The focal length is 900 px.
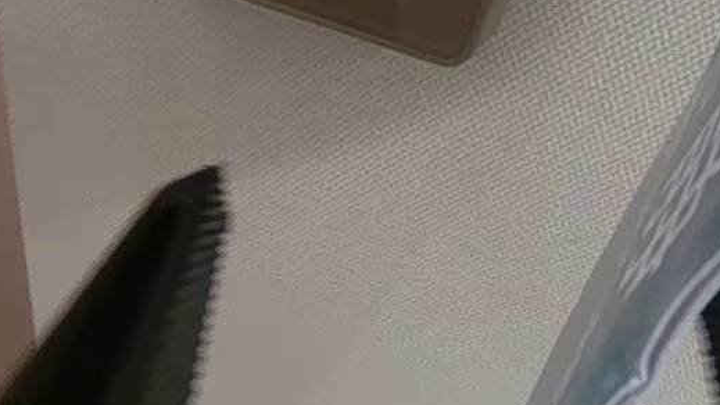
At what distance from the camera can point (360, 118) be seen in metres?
0.21

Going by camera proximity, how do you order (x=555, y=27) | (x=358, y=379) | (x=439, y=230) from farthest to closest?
(x=358, y=379) → (x=439, y=230) → (x=555, y=27)

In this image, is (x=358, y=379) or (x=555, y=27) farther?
(x=358, y=379)

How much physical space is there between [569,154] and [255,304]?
0.369ft

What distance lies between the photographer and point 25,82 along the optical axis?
0.758 ft

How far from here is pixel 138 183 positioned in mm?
245

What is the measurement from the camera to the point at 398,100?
20.3 cm

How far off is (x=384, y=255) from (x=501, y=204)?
0.04 metres

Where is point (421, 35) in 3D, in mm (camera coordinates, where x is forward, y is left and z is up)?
(165, -11, 30)

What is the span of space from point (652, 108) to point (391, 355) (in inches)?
4.62

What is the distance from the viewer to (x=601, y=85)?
187 mm

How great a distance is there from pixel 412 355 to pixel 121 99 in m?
0.11

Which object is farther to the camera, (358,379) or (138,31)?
(358,379)

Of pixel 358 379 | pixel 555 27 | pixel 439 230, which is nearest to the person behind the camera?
pixel 555 27

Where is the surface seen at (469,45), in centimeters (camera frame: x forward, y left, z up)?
(16.4, -2.0, 2.9)

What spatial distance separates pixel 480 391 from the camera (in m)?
0.27

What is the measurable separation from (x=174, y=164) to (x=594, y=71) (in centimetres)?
11.1

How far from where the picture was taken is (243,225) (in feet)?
0.81

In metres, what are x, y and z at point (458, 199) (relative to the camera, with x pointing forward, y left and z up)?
(0.218, -0.024, 0.001)

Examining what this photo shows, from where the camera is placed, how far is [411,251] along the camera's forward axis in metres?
0.23

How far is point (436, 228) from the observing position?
8.94 inches

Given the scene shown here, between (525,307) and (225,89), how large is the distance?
0.10 metres
